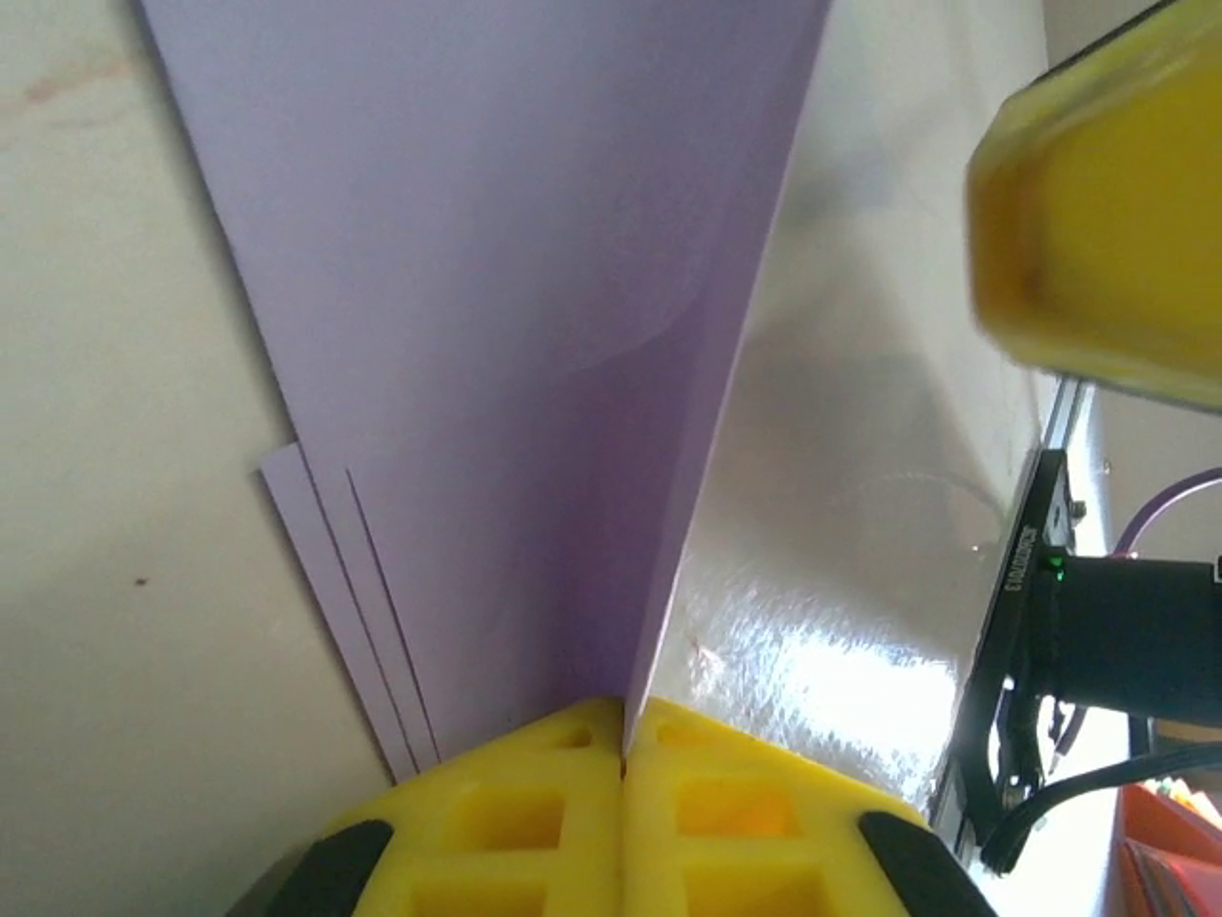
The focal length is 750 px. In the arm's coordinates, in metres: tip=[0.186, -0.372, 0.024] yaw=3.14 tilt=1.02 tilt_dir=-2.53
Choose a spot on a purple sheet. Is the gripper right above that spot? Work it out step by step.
Purple sheet: pixel (493, 209)
Spot straight below the gripper: (566, 724)
Gap right in the image ≈ -0.015 m
Gap up in the image ≈ 0.065 m
Image right, in the arm's axes = (cos(yaw), sin(yaw)) = (cos(3.14), sin(3.14)) = (-1.000, 0.002)
Image up, in the arm's axes = (-sin(yaw), cos(yaw)) = (-0.002, -1.000)
Move = gap right × image right + gap up × image up = -0.015 × (-1.000, 0.002) + 0.065 × (-0.002, -1.000) = (0.015, -0.065) m
New position = tip + move = (0.186, -0.372) + (0.015, -0.065) = (0.201, -0.437) m
Length of the move = √(0.015² + (-0.065)²) = 0.067 m
Lined up (within 0.02 m)? 0.067 ≥ 0.02, so no
